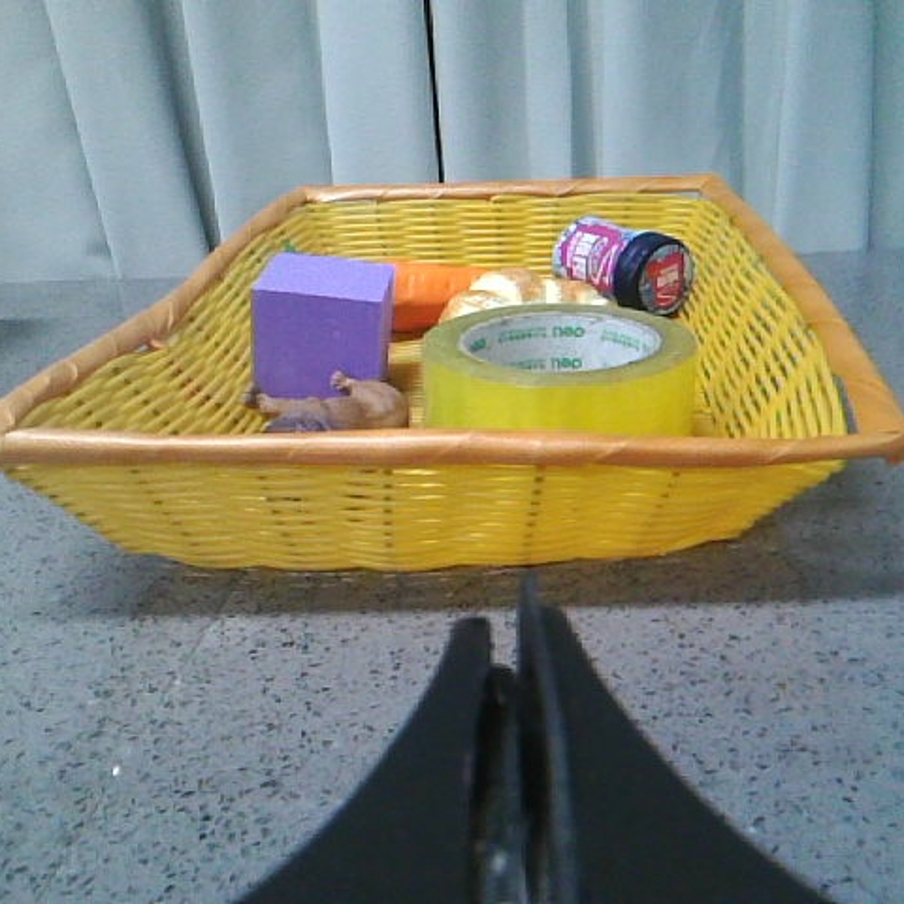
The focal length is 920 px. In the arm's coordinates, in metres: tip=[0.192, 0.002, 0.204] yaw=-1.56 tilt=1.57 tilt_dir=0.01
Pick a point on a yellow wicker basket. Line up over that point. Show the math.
Yellow wicker basket: pixel (424, 494)
Going straight down, the gripper lands: below the image
Error right in the image ≈ -0.030 m
Error up in the image ≈ 0.165 m
Image right, in the arm's axes = (cos(yaw), sin(yaw)) = (cos(-1.56), sin(-1.56)) = (0.011, -1.000)
Image up, in the arm's axes = (-sin(yaw), cos(yaw)) = (1.000, 0.011)
Move = error right × image right + error up × image up = -0.030 × (0.011, -1.000) + 0.165 × (1.000, 0.011) = (0.165, 0.032) m
Goal = tip + move = (0.192, 0.002) + (0.165, 0.032) = (0.357, 0.034) m
Distance to move = √(0.165² + 0.032²) = 0.168 m
Lined up before the move (within 0.02 m)? 0.168 ≥ 0.02, so no
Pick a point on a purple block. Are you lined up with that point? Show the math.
Purple block: pixel (321, 321)
Going straight down, the gripper lands: below the image
Error right in the image ≈ -0.089 m
Error up in the image ≈ 0.319 m
Image right, in the arm's axes = (cos(yaw), sin(yaw)) = (cos(-1.56), sin(-1.56)) = (0.011, -1.000)
Image up, in the arm's axes = (-sin(yaw), cos(yaw)) = (1.000, 0.011)
Move = error right × image right + error up × image up = -0.089 × (0.011, -1.000) + 0.319 × (1.000, 0.011) = (0.318, 0.093) m
Goal = tip + move = (0.192, 0.002) + (0.318, 0.093) = (0.510, 0.095) m
Distance to move = √(0.318² + 0.093²) = 0.331 m
Lined up (within 0.02 m)? 0.331 ≥ 0.02, so no
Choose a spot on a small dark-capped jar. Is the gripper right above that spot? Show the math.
Small dark-capped jar: pixel (624, 262)
Going straight down, the gripper lands: below the image
Error right in the image ≈ 0.064 m
Error up in the image ≈ 0.426 m
Image right, in the arm's axes = (cos(yaw), sin(yaw)) = (cos(-1.56), sin(-1.56)) = (0.011, -1.000)
Image up, in the arm's axes = (-sin(yaw), cos(yaw)) = (1.000, 0.011)
Move = error right × image right + error up × image up = 0.064 × (0.011, -1.000) + 0.426 × (1.000, 0.011) = (0.427, -0.059) m
Goal = tip + move = (0.192, 0.002) + (0.427, -0.059) = (0.619, -0.057) m
Distance to move = √(0.427² + (-0.059)²) = 0.431 m
Lined up (within 0.02 m)? 0.431 ≥ 0.02, so no
